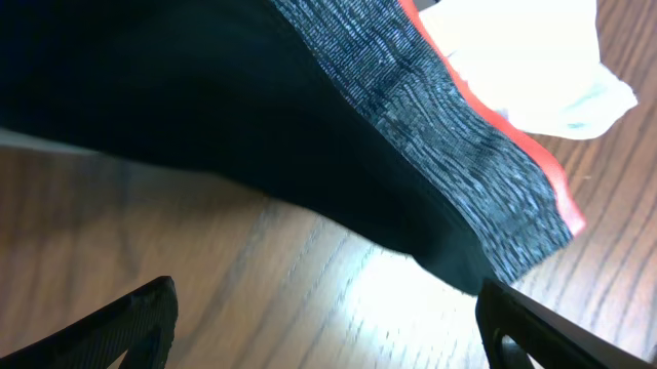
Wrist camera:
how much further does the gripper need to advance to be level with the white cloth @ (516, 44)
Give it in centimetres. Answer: 7.2 cm
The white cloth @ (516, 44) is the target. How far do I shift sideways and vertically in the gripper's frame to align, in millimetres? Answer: 76 mm right, then 67 mm up
